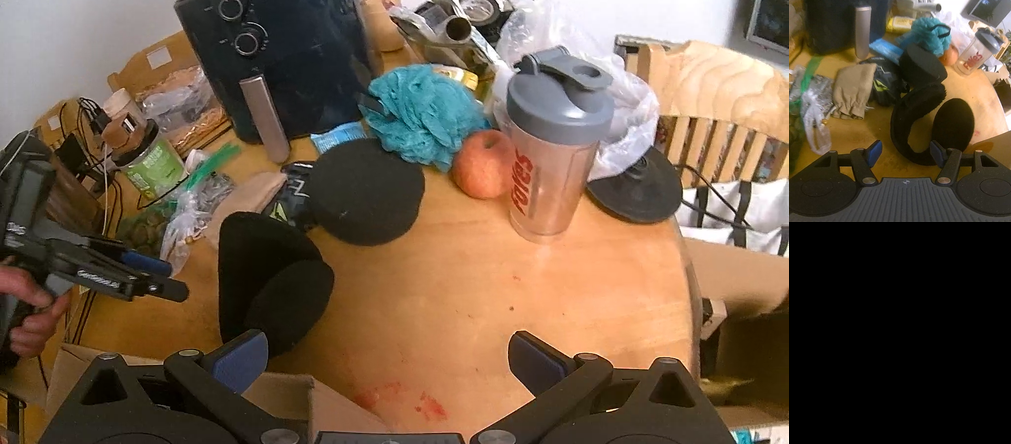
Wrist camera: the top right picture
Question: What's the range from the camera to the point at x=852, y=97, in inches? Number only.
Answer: 9.3

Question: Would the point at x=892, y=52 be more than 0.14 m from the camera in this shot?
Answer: yes

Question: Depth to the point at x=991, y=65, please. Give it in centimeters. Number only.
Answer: 63.3

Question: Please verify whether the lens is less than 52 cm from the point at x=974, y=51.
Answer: yes

